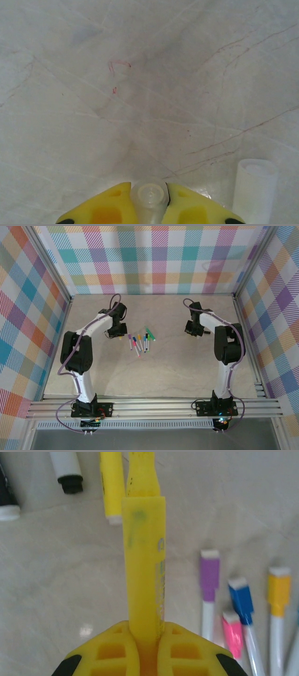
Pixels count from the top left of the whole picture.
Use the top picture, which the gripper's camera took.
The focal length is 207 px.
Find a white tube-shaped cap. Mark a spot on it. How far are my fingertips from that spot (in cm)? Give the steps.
Where the fingertips would meet: pixel (148, 196), depth ~ 9.3 cm
White tube-shaped cap: pixel (254, 191), depth ~ 8.8 cm
Ahead = object depth - fingertip depth = 8.8 - 9.3 = -0.5 cm
Right of the fingertips ~ 4.5 cm
Down from the fingertips ~ -0.4 cm
Total distance = sqrt(ahead**2 + right**2 + down**2) = sqrt((-0.5)**2 + 4.5**2 + (-0.4)**2) = 4.5 cm
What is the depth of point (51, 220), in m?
0.12
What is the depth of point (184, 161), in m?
0.10
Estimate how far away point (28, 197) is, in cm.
11.4
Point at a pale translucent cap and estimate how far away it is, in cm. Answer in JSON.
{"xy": [151, 193], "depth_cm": 8.0}
